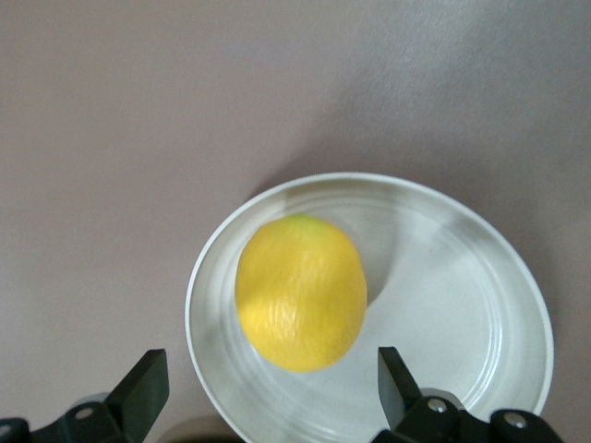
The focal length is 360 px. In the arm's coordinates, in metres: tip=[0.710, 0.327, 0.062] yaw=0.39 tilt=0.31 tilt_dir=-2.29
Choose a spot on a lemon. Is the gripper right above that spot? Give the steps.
Lemon: pixel (300, 291)
Spot straight below the gripper: (279, 342)
Gap right in the picture: about 0.009 m
Gap up in the picture: about 0.027 m
Picture right, in the arm's axes = (cos(yaw), sin(yaw)) = (cos(0.39), sin(0.39)) = (0.925, 0.380)
Picture up, in the arm's axes = (-sin(yaw), cos(yaw)) = (-0.380, 0.925)
Move = gap right * picture right + gap up * picture up = 0.009 * (0.925, 0.380) + 0.027 * (-0.380, 0.925) = (-0.002, 0.028) m
Goal = tip + move = (0.710, 0.327) + (-0.002, 0.028) = (0.708, 0.355) m
Distance to move = sqrt((-0.002)^2 + 0.028^2) = 0.028 m
Lined up (within 0.02 m)? 0.028 >= 0.02, so no
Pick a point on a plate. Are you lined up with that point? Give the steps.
Plate: pixel (452, 305)
Spot straight below the gripper: (279, 342)
Gap right in the picture: about 0.083 m
Gap up in the picture: about 0.007 m
Picture right, in the arm's axes = (cos(yaw), sin(yaw)) = (cos(0.39), sin(0.39)) = (0.925, 0.380)
Picture up, in the arm's axes = (-sin(yaw), cos(yaw)) = (-0.380, 0.925)
Move = gap right * picture right + gap up * picture up = 0.083 * (0.925, 0.380) + 0.007 * (-0.380, 0.925) = (0.074, 0.038) m
Goal = tip + move = (0.710, 0.327) + (0.074, 0.038) = (0.784, 0.365) m
Distance to move = sqrt(0.074^2 + 0.038^2) = 0.083 m
Lined up (within 0.02 m)? 0.083 >= 0.02, so no
